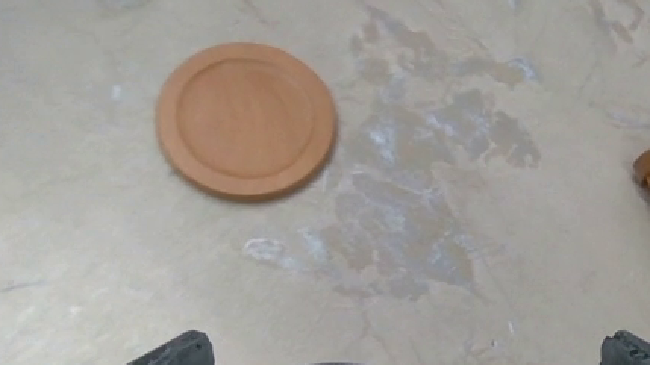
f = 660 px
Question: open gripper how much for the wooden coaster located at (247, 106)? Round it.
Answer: Approximately 9 centimeters

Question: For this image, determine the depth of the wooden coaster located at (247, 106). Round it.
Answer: Approximately 34 centimeters

